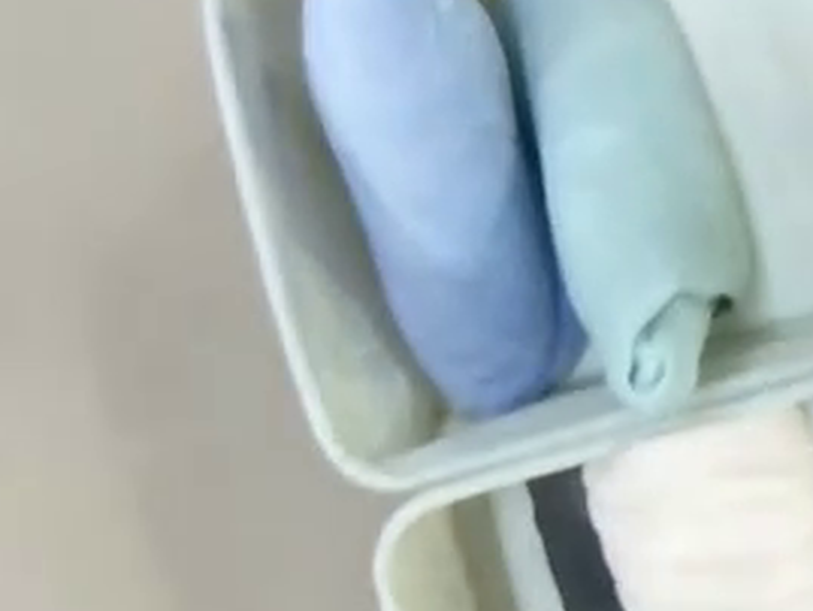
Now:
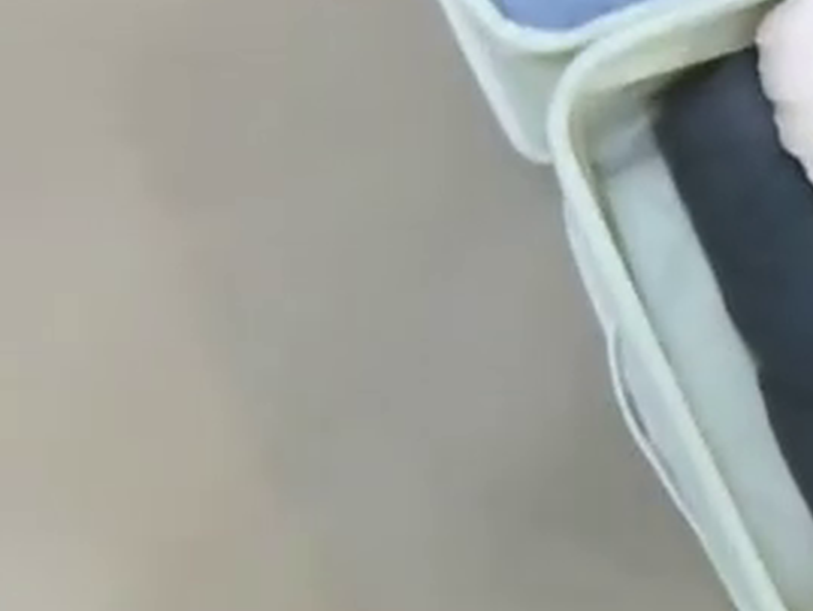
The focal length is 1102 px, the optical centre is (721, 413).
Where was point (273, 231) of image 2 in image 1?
[209, 458]
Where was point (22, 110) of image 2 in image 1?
[4, 297]
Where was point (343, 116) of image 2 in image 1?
[272, 366]
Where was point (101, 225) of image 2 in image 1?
[69, 420]
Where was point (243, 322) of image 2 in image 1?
[182, 529]
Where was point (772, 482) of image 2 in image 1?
out of view
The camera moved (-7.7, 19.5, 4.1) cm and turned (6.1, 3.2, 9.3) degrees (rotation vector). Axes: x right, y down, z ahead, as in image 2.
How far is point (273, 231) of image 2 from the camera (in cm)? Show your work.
Same point in image 1: (209, 458)
Lens distortion: too large to triangulate
Estimated depth ≈ 44.0 cm
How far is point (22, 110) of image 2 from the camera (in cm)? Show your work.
Same point in image 1: (4, 297)
Lens distortion: too large to triangulate
Estimated depth ≈ 42.8 cm
